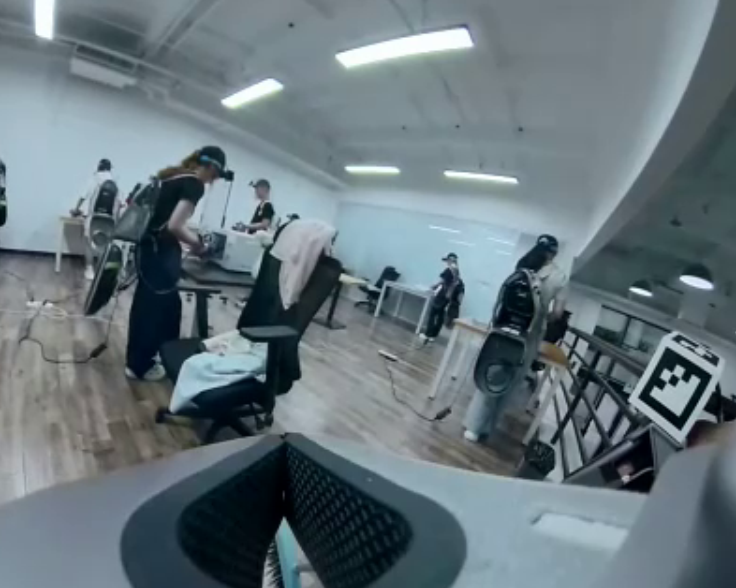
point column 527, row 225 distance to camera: 522 centimetres.
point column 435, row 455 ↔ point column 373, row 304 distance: 455 centimetres.
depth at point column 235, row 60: 326 centimetres.
